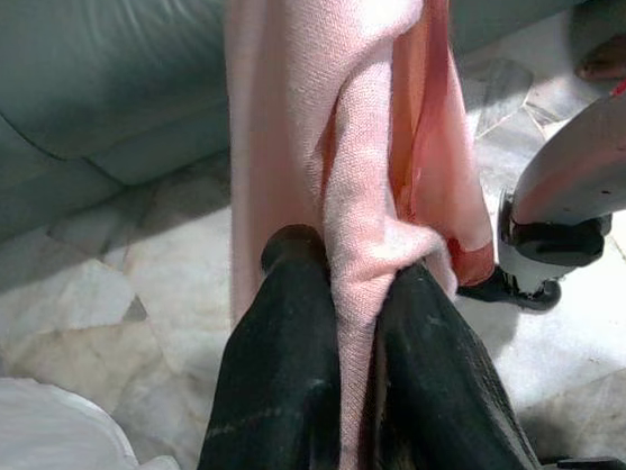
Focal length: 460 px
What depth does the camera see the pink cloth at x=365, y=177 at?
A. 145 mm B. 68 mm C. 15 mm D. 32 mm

B.

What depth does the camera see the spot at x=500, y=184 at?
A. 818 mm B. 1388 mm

A.

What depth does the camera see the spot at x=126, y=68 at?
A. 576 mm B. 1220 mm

A.

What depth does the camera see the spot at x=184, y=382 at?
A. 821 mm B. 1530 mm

A.

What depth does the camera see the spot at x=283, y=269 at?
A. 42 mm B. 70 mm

B.

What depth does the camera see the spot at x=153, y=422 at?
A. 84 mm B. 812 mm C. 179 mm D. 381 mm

B.

